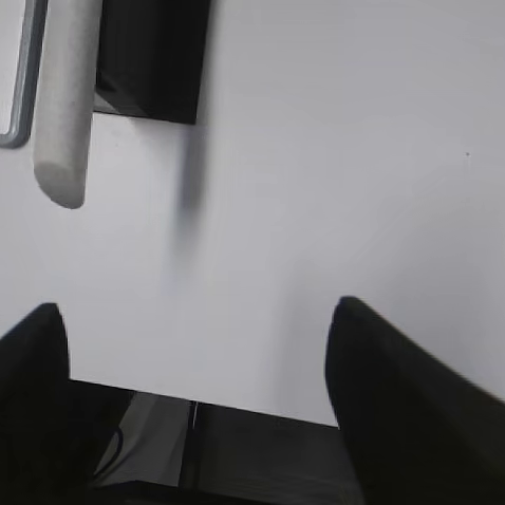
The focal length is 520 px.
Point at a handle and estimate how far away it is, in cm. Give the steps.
Pixel: (66, 105)
Endpoints: (36, 100), (93, 105)
Span in the image = √((93 − 36)² + (105 − 100)²) = 57 px
Physical span ≈ 2.3 cm
Depth = focal length × physical span / span in the image = 520 × 2.3 / 57 = 21.0 cm
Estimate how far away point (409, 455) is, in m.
0.083
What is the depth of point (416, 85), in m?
0.337
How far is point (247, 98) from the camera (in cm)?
34.6
